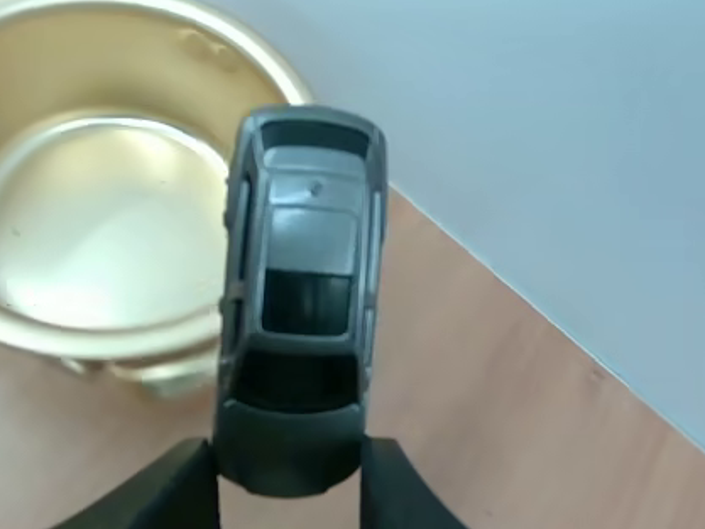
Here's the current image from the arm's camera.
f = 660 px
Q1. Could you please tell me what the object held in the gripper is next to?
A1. It is next to a round gold-coloured metal pot.

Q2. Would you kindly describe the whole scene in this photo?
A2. A dark grey toy car is held between two black gripper fingers, seen from above. A round, empty gold-coloured metal pot is on the left, partly behind the car. The background is a light brown wood-look surface with a plain pale blue-grey area at the upper right.

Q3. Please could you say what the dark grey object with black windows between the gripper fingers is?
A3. A toy car

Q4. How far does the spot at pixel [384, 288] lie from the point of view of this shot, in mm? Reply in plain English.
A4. Seen from the camera, the spot at pixel [384, 288] lies at a depth of 324 mm.

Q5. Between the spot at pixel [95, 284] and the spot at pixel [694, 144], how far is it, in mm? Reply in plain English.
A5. A straight line from the spot at pixel [694, 144] to the spot at pixel [95, 284] would be 242 mm long.

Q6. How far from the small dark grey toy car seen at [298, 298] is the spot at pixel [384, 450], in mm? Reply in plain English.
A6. A straight line from the spot at pixel [384, 450] to the small dark grey toy car seen at [298, 298] would be 30 mm long.

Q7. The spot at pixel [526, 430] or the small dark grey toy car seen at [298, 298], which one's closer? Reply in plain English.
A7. Comparing the small dark grey toy car seen at [298, 298] and the spot at pixel [526, 430], the smaller distance from the camera belongs to the small dark grey toy car seen at [298, 298].

